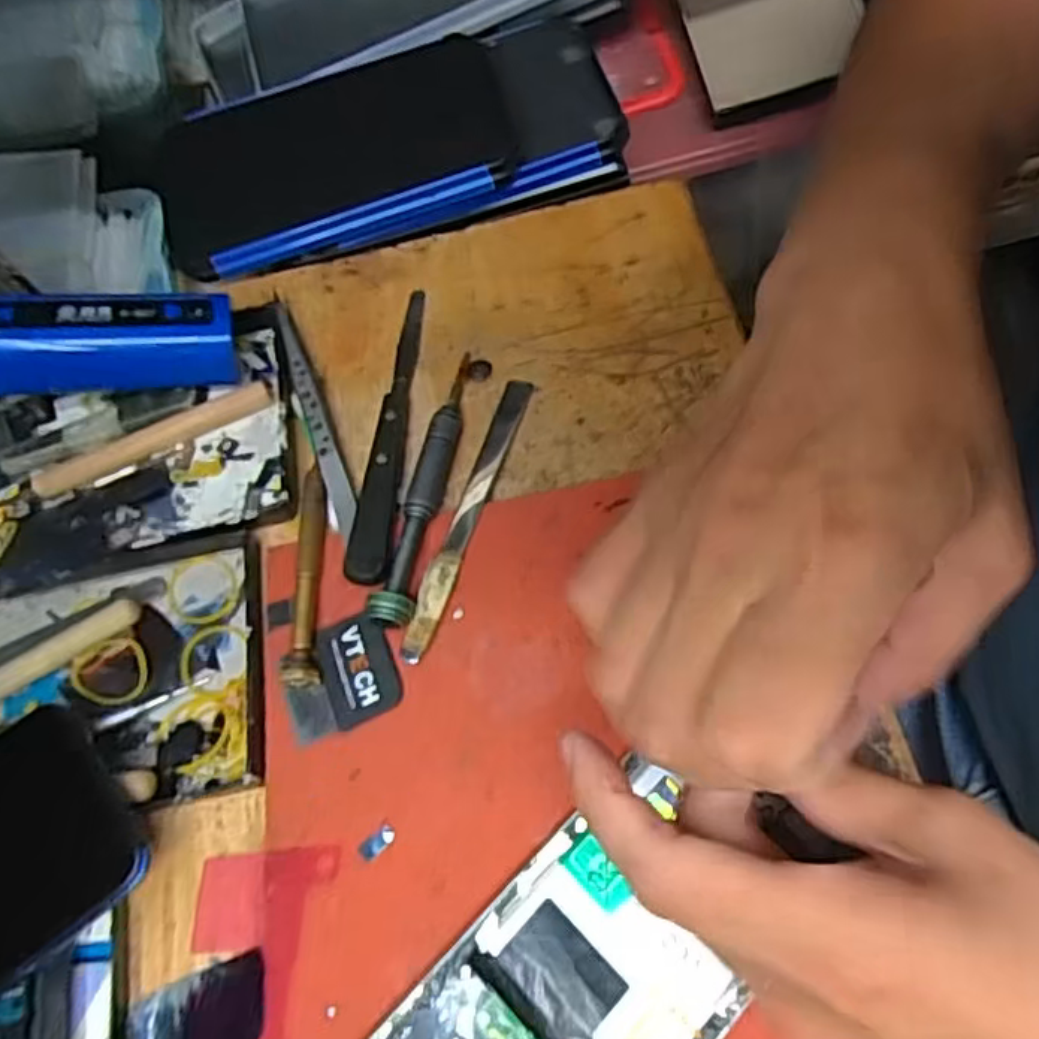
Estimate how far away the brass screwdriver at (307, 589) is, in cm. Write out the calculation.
Edges: (311, 467), (298, 687)
Actual size across the line of sight ≈ 8.5 cm
Size in the image = √((311 - 298)² + (687 - 467)²) = 220 px
Focal length ≈ 850 px
Depth = focal length × actual size / size in the image = 850 × 8.5 / 220 = 32.8 cm
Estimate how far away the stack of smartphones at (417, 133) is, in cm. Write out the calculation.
Edges: (164, 210), (612, 88)
Actual size across the line of sight ≈ 23.5 cm
Size in the image = √((612 - 164)² + (210 - 88)²) = 464 px
Depth = focal length × actual size / size in the image = 850 × 23.5 / 464 = 43.0 cm
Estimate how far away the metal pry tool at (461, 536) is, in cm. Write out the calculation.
Edges: (520, 380), (406, 664)
Actual size across the line of sight ≈ 12.3 cm
Size in the image = √((520 - 406)² + (664 - 380)²) = 306 px
Depth = focal length × actual size / size in the image = 850 × 12.3 / 306 = 34.2 cm
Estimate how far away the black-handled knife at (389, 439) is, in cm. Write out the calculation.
Edges: (423, 293), (359, 586)
Actual size across the line of sight ≈ 12.6 cm
Size in the image = √((423 - 359)² + (586 - 293)²) = 300 px
Depth = focal length × actual size / size in the image = 850 × 12.6 / 300 = 35.7 cm
